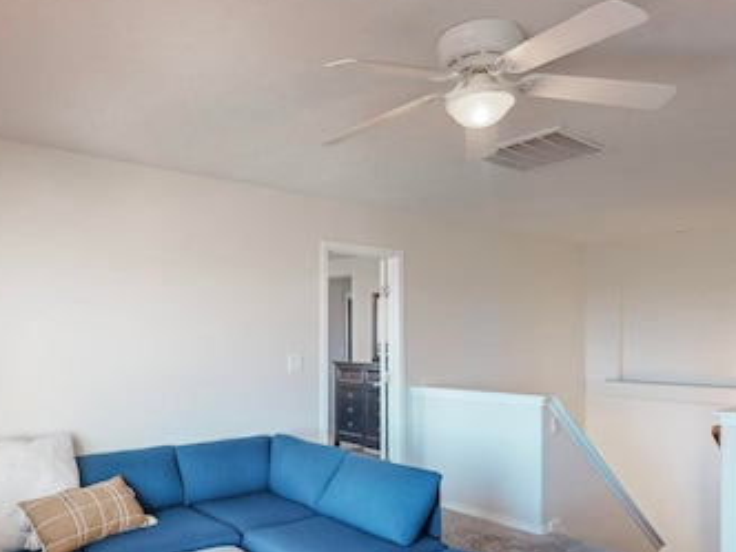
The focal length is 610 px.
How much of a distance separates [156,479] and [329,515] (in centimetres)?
99

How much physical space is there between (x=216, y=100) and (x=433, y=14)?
1.12 metres

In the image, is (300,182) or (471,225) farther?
(471,225)

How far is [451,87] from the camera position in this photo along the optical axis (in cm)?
253

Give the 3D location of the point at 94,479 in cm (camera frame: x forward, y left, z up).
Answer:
(302, 146, -108)

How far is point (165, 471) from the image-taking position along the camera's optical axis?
129 inches

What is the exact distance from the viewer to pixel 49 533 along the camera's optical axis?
251 centimetres

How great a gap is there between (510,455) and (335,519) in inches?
65.0

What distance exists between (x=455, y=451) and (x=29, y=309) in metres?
3.14

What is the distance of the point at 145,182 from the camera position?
3704mm

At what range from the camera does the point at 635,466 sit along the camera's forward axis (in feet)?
20.3

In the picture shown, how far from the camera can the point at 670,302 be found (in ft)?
21.1

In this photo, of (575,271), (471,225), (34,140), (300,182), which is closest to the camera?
(34,140)

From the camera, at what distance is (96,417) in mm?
3327

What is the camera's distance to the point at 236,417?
397 centimetres

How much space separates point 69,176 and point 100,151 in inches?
8.7

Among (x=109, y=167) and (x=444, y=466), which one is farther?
(x=444, y=466)

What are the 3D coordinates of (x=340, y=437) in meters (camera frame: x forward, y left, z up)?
(7.59, 0.38, -2.09)

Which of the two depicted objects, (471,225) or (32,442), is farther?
(471,225)

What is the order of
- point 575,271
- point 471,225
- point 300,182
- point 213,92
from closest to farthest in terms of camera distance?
point 213,92, point 300,182, point 471,225, point 575,271

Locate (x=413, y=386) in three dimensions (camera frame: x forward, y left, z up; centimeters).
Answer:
(500, -36, -94)

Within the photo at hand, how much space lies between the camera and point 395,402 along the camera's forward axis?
4.92 metres

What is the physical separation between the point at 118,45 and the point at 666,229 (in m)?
5.28
